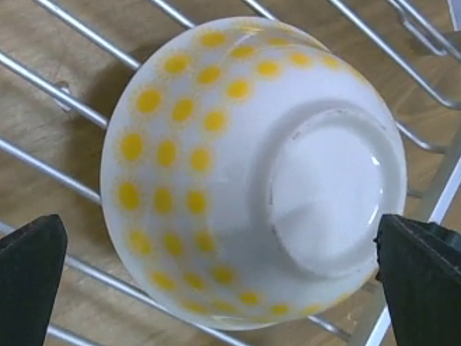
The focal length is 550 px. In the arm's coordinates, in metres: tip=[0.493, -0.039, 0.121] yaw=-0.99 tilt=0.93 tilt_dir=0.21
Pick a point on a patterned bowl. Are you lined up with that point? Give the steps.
Patterned bowl: pixel (254, 164)
Going straight down, the gripper lands at: (196, 222)
Error right in the image ≈ 0.015 m
Error up in the image ≈ 0.017 m
Image right, in the arm's axes = (cos(yaw), sin(yaw)) = (cos(-0.99), sin(-0.99)) = (0.549, -0.836)
Image up, in the arm's axes = (-sin(yaw), cos(yaw)) = (0.836, 0.549)
Move = error right × image right + error up × image up = 0.015 × (0.549, -0.836) + 0.017 × (0.836, 0.549) = (0.022, -0.003) m
Target = tip + move = (0.493, -0.039) + (0.022, -0.003) = (0.515, -0.042) m
Distance to move = √(0.022² + (-0.003)²) = 0.022 m
Lined up (within 0.02 m)? 0.022 ≥ 0.02, so no
